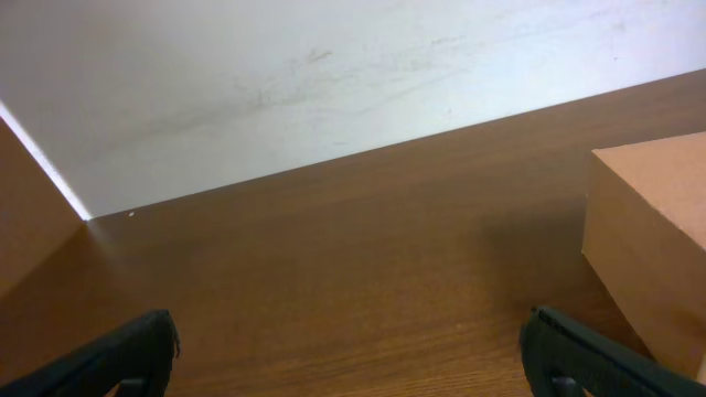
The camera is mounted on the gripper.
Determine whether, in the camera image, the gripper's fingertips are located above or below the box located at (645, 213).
In the camera image, the gripper's fingertips are below the box located at (645, 213).

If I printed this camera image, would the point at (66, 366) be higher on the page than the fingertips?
No.

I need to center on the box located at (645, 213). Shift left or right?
The answer is right.

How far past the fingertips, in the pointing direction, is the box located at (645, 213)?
I'd say 11.2 cm.

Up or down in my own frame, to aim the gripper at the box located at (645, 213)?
Move the gripper down.

